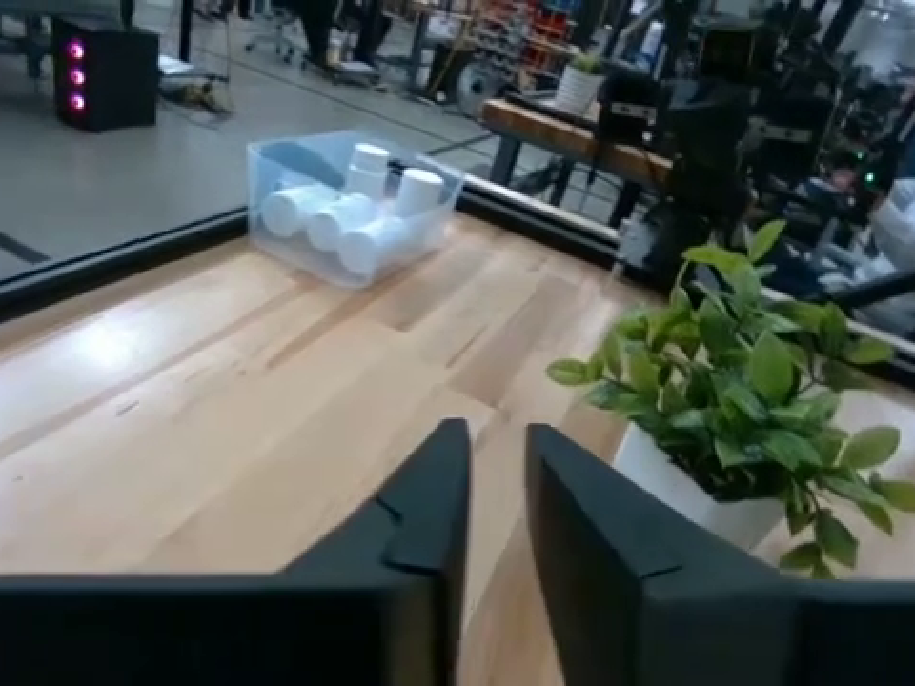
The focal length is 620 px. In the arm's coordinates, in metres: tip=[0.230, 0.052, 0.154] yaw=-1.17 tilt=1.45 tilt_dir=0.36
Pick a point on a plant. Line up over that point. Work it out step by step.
Plant: pixel (731, 382)
Spot straight below the gripper: below the picture
Error right in the picture ≈ 0.121 m
Error up in the picture ≈ 0.134 m
Picture right, in the arm's axes = (cos(yaw), sin(yaw)) = (cos(-1.17), sin(-1.17)) = (0.390, -0.921)
Picture up, in the arm's axes = (-sin(yaw), cos(yaw)) = (0.921, 0.390)
Move = error right × picture right + error up × picture up = 0.121 × (0.390, -0.921) + 0.134 × (0.921, 0.390) = (0.171, -0.059) m
Goal = tip + move = (0.230, 0.052) + (0.171, -0.059) = (0.401, -0.007) m
Length of the move = √(0.171² + (-0.059)²) = 0.181 m
Lined up already (within 0.02 m)? 0.181 ≥ 0.02, so no
